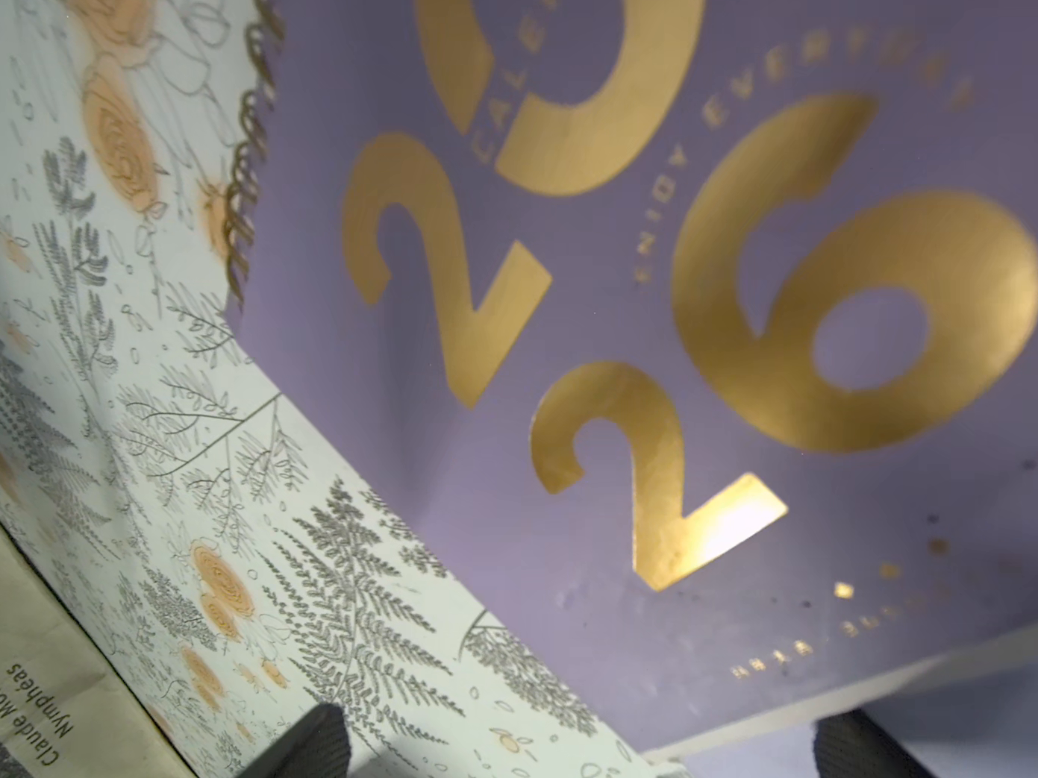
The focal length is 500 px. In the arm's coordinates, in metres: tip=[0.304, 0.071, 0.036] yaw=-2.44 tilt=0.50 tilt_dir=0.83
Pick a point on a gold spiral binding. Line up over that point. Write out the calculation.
Gold spiral binding: pixel (242, 193)
Spot straight below the gripper: (628, 635)
Error right in the image ≈ -0.098 m
Error up in the image ≈ 0.080 m
Image right, in the arm's axes = (cos(yaw), sin(yaw)) = (cos(-2.44), sin(-2.44)) = (-0.764, -0.645)
Image up, in the arm's axes = (-sin(yaw), cos(yaw)) = (0.645, -0.764)
Move = error right × image right + error up × image up = -0.098 × (-0.764, -0.645) + 0.080 × (0.645, -0.764) = (0.126, 0.002) m
Goal = tip + move = (0.304, 0.071) + (0.126, 0.002) = (0.430, 0.073) m
Length of the move = √(0.126² + 0.002²) = 0.126 m
Already lined up (within 0.02 m)? 0.126 ≥ 0.02, so no
